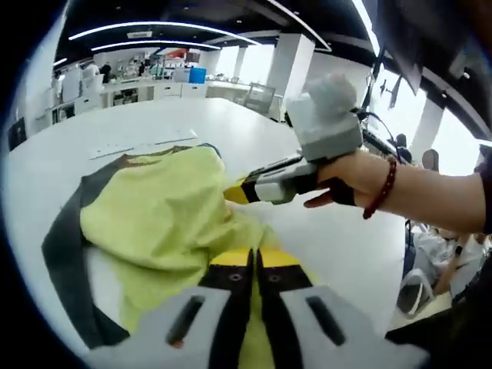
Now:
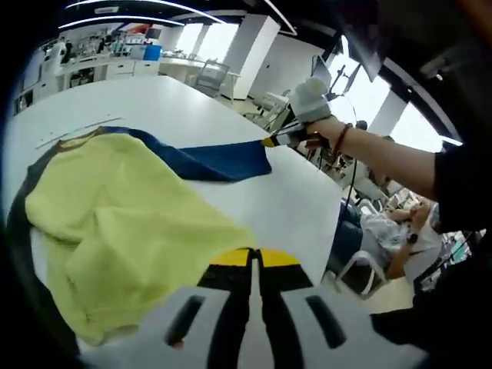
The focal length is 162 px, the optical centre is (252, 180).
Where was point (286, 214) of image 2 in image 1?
[372, 236]
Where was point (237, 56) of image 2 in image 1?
[280, 78]
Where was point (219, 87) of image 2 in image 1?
[268, 110]
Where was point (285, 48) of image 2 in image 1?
[324, 65]
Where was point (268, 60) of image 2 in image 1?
[309, 80]
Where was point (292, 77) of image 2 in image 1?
hidden
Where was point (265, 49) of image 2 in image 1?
[305, 69]
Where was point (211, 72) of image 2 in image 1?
[257, 95]
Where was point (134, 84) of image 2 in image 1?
[193, 105]
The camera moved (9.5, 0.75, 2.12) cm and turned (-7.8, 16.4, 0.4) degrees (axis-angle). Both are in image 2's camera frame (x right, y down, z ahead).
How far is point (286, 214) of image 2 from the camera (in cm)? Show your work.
Match in image 1: (372, 236)
Lens distortion: too large to triangulate
Depth ≈ 29.0 cm
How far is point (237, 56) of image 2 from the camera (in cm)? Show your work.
Match in image 1: (280, 78)
Lens distortion: too large to triangulate
Depth ≈ 326.2 cm
